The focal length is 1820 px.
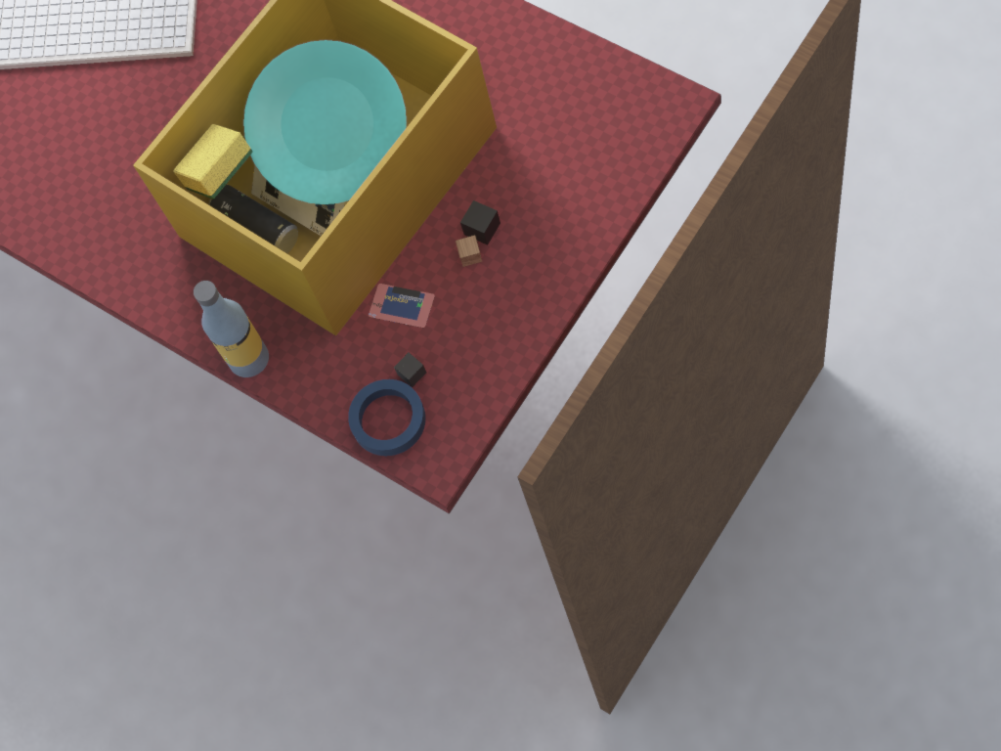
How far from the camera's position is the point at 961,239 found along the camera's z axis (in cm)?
345.1

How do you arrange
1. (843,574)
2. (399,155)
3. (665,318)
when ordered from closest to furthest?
(665,318) < (399,155) < (843,574)

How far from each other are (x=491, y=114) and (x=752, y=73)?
112.9 centimetres

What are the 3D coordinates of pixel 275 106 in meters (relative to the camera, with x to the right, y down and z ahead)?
(-0.319, -0.381, 2.574)

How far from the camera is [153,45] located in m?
2.82

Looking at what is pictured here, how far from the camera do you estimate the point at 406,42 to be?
2623mm

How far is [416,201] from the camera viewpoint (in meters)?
2.60

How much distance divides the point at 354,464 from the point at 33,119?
3.114 feet

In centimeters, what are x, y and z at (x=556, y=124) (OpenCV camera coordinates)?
(8.3, -37.2, 269.5)

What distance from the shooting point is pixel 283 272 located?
2479mm

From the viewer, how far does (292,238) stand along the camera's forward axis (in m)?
2.65

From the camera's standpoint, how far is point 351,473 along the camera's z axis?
3.43 meters

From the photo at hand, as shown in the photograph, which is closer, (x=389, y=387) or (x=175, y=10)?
(x=389, y=387)

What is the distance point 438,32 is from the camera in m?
2.52

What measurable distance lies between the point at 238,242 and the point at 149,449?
3.603 ft

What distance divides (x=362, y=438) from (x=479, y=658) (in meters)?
0.87

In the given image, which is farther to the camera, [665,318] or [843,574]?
[843,574]
